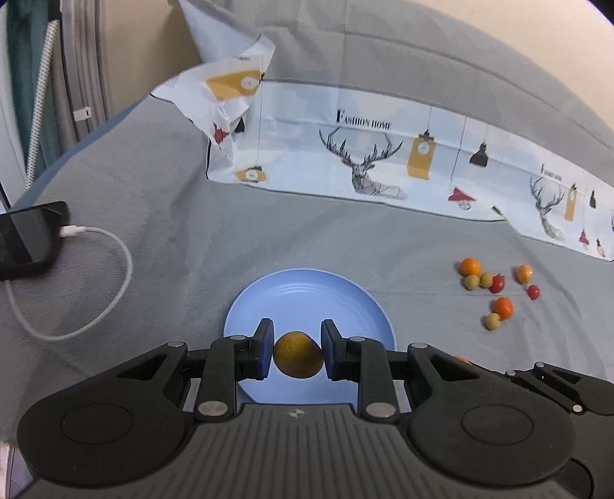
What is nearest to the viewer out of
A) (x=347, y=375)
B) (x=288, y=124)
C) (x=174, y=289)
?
(x=347, y=375)

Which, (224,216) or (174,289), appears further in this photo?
(224,216)

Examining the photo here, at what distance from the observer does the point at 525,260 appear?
0.482 meters

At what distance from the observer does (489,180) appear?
2.001 feet

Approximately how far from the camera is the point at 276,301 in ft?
1.138

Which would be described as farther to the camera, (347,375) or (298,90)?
(298,90)

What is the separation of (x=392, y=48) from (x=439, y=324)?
1.779 feet

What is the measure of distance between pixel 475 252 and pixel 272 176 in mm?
425

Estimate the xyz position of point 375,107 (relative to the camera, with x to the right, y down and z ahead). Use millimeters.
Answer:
(165, -322, 540)

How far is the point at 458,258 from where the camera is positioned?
0.462 metres

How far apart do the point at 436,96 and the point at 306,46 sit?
30.3 cm

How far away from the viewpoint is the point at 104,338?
195 mm

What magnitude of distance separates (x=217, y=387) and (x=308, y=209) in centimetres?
44.1

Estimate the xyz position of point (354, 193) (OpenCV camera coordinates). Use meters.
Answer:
(0.110, -0.126, 0.548)

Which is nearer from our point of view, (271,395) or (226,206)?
(271,395)

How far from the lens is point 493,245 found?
1.642 ft

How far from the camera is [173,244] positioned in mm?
321

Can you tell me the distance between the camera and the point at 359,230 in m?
0.476

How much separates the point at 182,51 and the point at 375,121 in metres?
0.561

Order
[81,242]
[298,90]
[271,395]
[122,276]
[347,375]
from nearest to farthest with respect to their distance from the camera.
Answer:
[347,375] → [81,242] → [122,276] → [271,395] → [298,90]

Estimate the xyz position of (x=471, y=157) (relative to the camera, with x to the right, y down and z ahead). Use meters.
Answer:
(0.427, -0.247, 0.583)

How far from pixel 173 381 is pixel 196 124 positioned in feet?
1.419

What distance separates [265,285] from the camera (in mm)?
347
